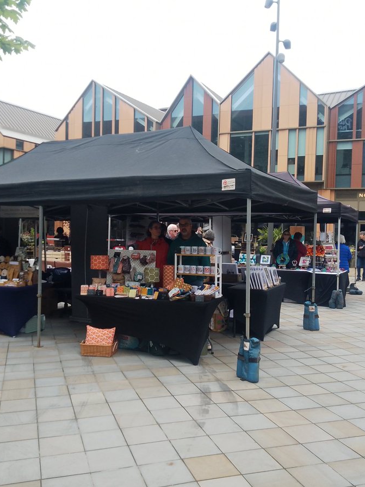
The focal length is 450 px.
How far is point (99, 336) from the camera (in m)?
5.555
